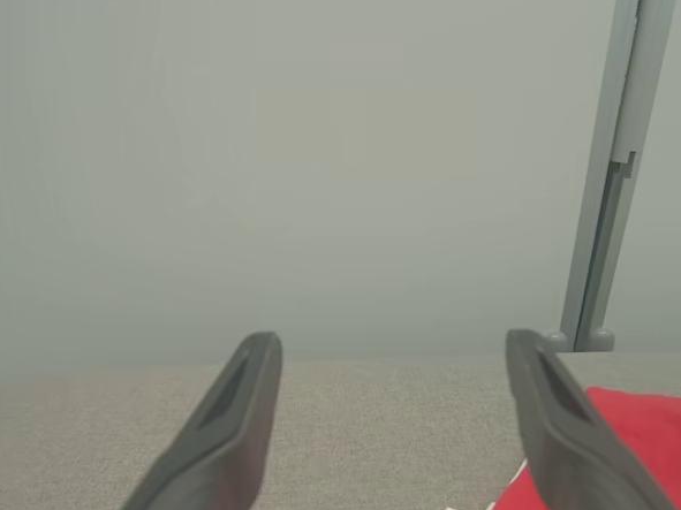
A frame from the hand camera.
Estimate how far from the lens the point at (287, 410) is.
16.6 in
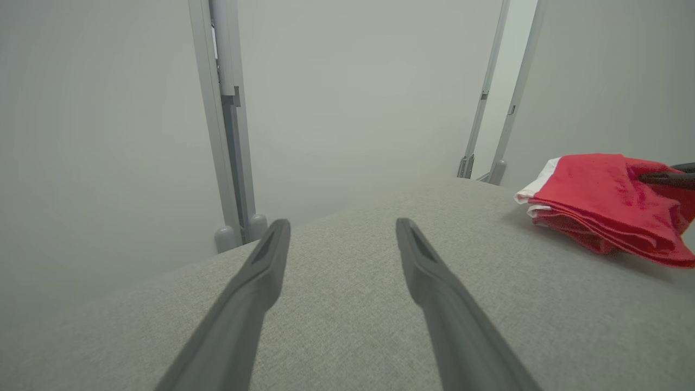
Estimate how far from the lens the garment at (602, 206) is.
11.2 in
